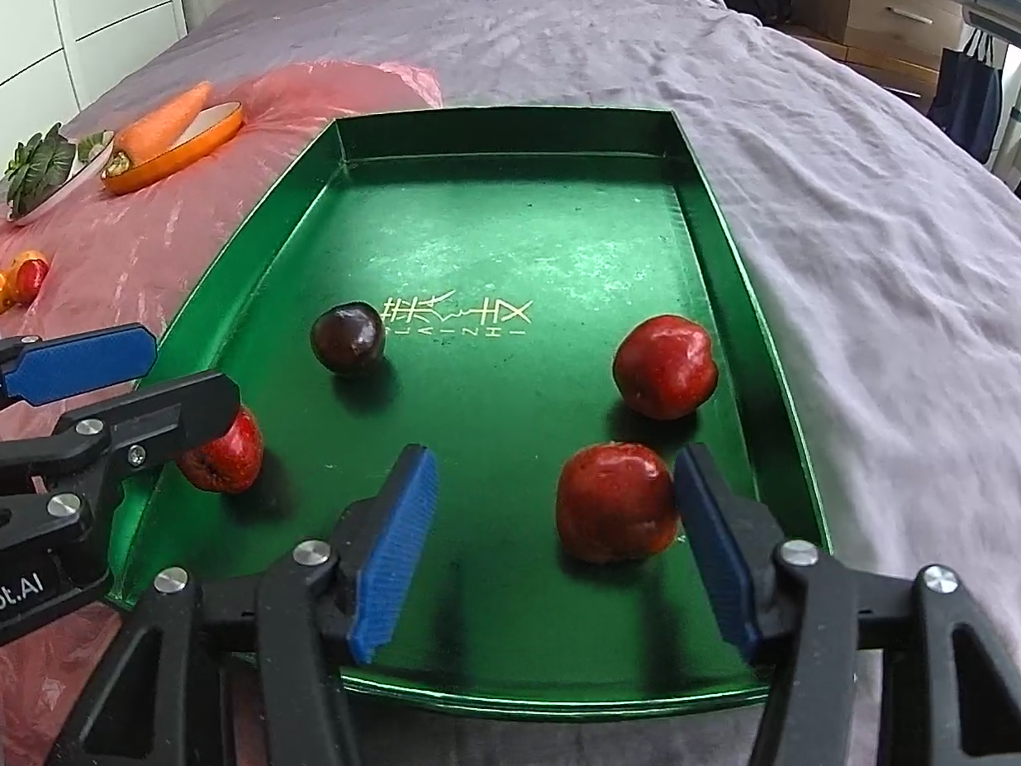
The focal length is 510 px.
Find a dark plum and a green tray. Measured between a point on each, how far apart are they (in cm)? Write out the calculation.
Dark plum: pixel (348, 338), depth ≈ 17.0 cm
Green tray: pixel (505, 212), depth ≈ 26.1 cm
Gap in the image plane ≈ 7.8 cm
Depth gap = 26.1 - 17.0 = 9.1 cm
Total distance = sqrt(gap in the image plane^2 + depth gap^2) = sqrt(7.8^2 + 9.1^2) = 12.0 cm
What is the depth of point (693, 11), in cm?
73.9
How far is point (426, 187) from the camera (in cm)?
28.4
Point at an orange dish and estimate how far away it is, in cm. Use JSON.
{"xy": [175, 159], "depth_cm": 34.6}
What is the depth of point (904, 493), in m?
0.131
